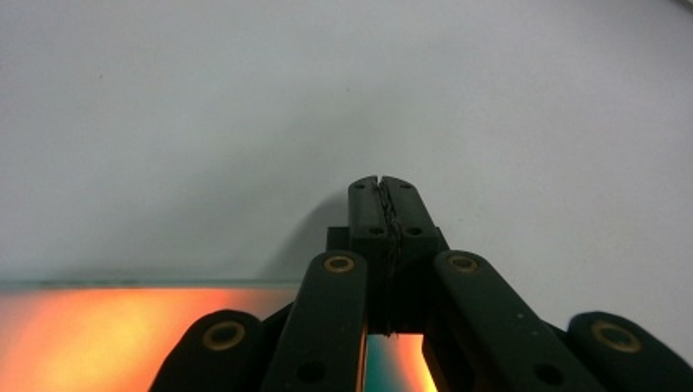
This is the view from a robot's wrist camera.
* **the surface at (600,198) z distance from camera:** 0.12 m.
* **the surface at (108,164) z distance from camera:** 0.11 m.
* **the surface at (525,173) z distance from camera:** 0.13 m.
